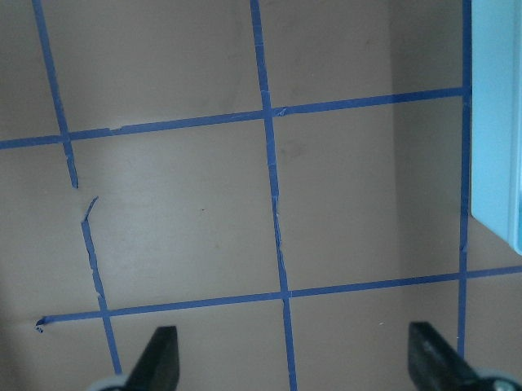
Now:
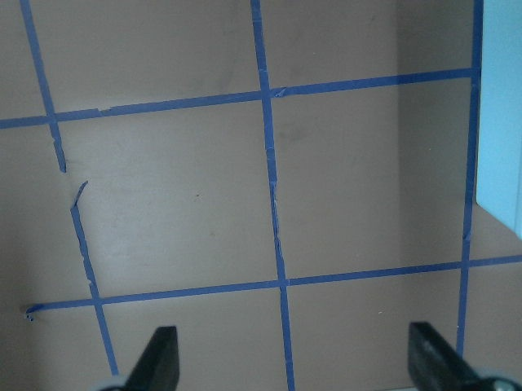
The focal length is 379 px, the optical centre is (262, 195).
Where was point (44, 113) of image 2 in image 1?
[58, 133]
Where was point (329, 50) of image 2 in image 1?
[327, 71]
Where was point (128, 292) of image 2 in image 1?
[135, 304]
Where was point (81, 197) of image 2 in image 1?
[91, 212]
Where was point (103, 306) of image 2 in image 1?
[111, 318]
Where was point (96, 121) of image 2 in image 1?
[107, 140]
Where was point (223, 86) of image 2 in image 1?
[227, 106]
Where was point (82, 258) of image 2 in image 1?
[91, 271]
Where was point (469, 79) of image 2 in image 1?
[460, 98]
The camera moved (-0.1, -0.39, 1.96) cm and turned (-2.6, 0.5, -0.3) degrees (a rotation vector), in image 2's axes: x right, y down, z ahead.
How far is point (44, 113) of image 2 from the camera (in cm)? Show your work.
Same point in image 1: (58, 133)
Lens distortion: small
Without the rotation = (58, 133) rotated by (2.6, -0.5, 0.3) degrees = (52, 114)
Parallax in x = 52 − 44 = 8 px, too small to triangulate
Depth by eye ≈ 43.3 cm
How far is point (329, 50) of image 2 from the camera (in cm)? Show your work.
Same point in image 1: (327, 71)
Lens distortion: small
Without the rotation = (327, 71) rotated by (2.6, -0.5, 0.3) degrees = (325, 52)
Parallax in x = 325 − 329 = -4 px, too small to triangulate
Depth by eye ≈ 41.8 cm
